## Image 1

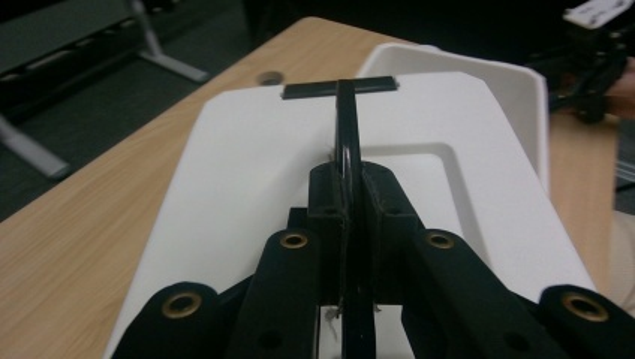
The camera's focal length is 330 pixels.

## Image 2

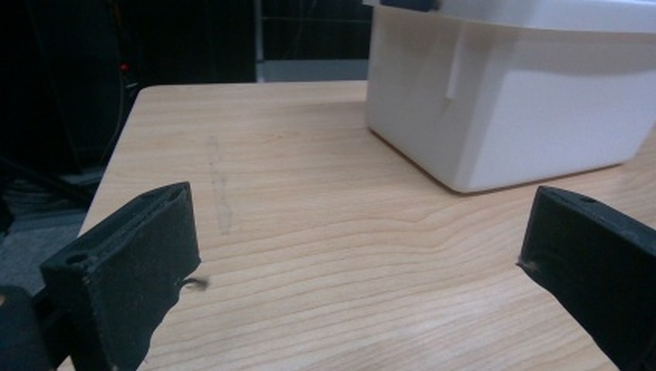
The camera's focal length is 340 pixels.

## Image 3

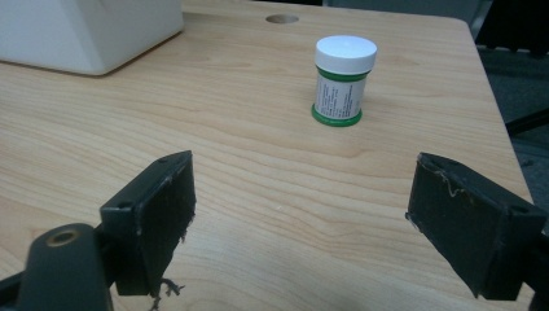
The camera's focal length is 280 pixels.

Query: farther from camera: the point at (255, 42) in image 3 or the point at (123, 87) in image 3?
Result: The point at (255, 42) in image 3, I'd say.
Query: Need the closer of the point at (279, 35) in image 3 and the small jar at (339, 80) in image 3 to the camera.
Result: The small jar at (339, 80) in image 3 sits closer.
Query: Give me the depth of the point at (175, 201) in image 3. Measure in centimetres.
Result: Its depth is about 8.2 cm.
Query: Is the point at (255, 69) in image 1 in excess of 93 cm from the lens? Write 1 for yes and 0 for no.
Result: 0
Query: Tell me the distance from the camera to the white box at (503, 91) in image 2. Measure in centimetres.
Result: Its depth is about 20.7 cm.
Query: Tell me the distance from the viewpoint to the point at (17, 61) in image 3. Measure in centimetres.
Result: Somewhere near 29.3 cm.
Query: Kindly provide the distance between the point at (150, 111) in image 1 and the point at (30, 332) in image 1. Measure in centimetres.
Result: About 139.1 cm apart.
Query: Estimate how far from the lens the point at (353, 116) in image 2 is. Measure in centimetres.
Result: The camera is 38.9 cm from the point at (353, 116) in image 2.
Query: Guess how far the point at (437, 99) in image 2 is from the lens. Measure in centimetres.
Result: Close to 24.6 cm.
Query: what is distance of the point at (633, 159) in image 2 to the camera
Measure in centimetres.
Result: Approximately 32.0 cm.
